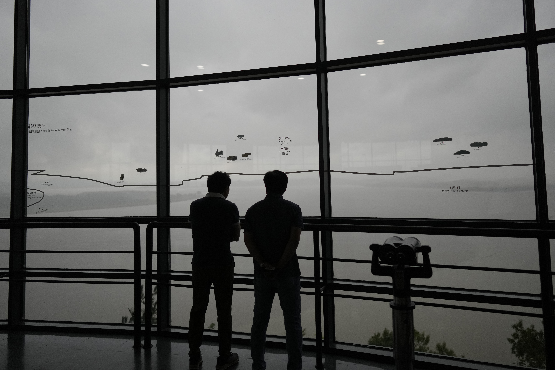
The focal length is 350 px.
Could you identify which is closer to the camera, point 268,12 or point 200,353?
point 200,353

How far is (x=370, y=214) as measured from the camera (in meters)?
3.00

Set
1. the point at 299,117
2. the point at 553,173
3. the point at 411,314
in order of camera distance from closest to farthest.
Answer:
the point at 411,314 < the point at 553,173 < the point at 299,117

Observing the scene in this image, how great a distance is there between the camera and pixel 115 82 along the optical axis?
368cm

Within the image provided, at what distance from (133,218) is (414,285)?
2676 millimetres

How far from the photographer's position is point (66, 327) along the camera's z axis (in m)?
3.35

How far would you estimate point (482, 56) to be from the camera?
2.72m

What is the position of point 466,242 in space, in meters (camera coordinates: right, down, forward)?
(1.50, 0.45, 2.74)

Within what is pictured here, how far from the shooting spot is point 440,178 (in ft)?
9.27

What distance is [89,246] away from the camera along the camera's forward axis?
3.67 m

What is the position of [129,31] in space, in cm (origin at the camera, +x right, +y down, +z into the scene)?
(-159, -165, 373)

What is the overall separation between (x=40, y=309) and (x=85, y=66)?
8.68ft

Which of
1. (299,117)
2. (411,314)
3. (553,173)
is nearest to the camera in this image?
(411,314)

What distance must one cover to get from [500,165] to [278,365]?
2.27 metres

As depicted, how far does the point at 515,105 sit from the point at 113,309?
4.06 meters

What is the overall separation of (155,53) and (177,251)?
2.09 meters

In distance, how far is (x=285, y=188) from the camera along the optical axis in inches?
91.0

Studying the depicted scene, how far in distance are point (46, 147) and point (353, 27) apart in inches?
136

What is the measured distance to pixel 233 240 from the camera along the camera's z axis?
2.51 m

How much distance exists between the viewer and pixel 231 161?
3.47m

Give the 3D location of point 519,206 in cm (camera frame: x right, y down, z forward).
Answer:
(182, 16, 261)

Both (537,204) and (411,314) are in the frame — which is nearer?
(411,314)

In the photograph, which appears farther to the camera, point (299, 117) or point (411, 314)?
point (299, 117)
